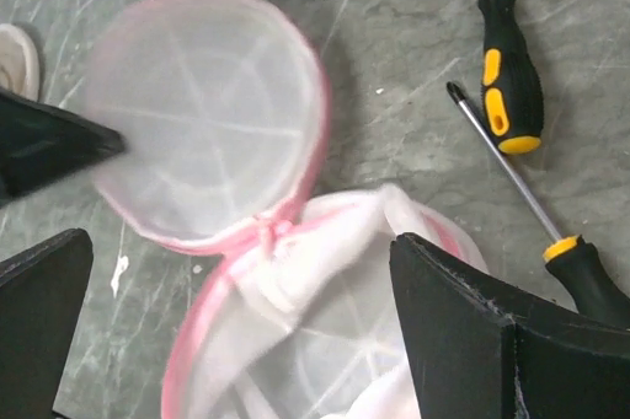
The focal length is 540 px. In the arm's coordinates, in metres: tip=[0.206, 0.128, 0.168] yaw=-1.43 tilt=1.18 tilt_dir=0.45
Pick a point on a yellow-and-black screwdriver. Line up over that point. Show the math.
Yellow-and-black screwdriver: pixel (513, 98)
Spot straight below the gripper: (441, 262)
Error right in the image ≈ 0.047 m
Error up in the image ≈ 0.072 m
Image right, in the arm's axes = (cos(yaw), sin(yaw)) = (cos(-1.43), sin(-1.43)) = (0.140, -0.990)
Image up, in the arm's axes = (-sin(yaw), cos(yaw)) = (0.990, 0.140)
Move = error right × image right + error up × image up = 0.047 × (0.140, -0.990) + 0.072 × (0.990, 0.140) = (0.078, -0.036) m
Goal = tip + move = (0.206, 0.128) + (0.078, -0.036) = (0.284, 0.092) m
Length of the move = √(0.078² + (-0.036)²) = 0.086 m
Lined up already (within 0.02 m)? 0.086 ≥ 0.02, so no
